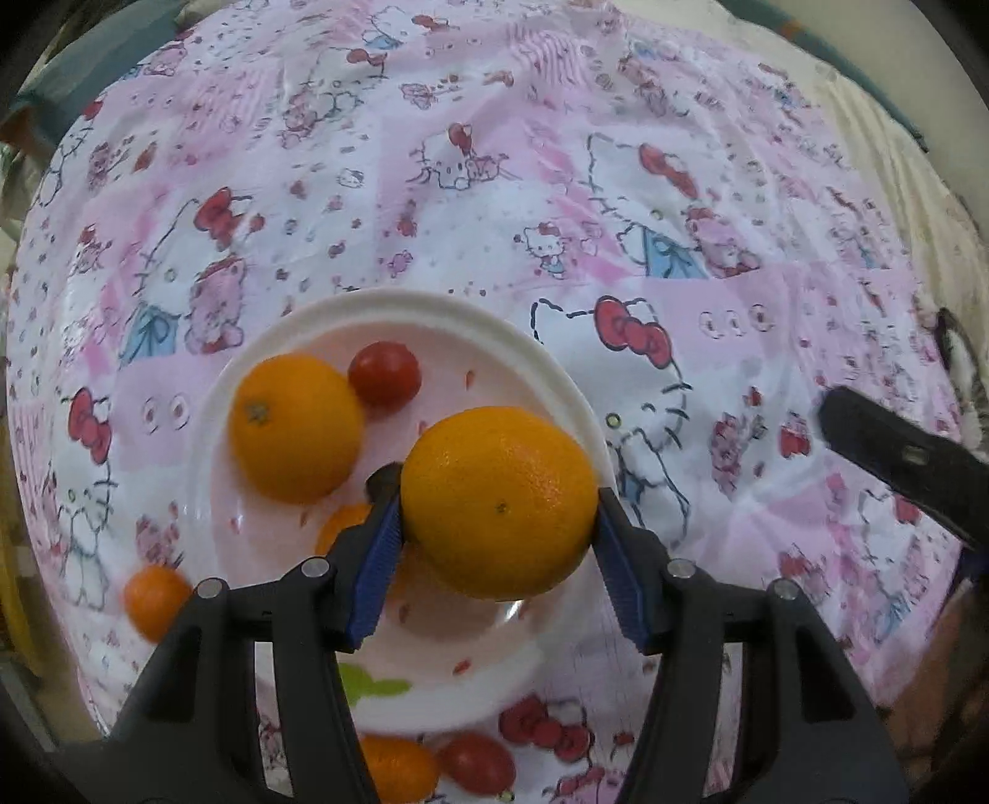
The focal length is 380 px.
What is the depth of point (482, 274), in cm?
19.6
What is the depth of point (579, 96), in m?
0.26
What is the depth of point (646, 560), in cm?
7.7
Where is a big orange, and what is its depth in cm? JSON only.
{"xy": [499, 492], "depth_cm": 9.6}
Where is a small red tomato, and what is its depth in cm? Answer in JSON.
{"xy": [386, 378], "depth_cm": 15.8}
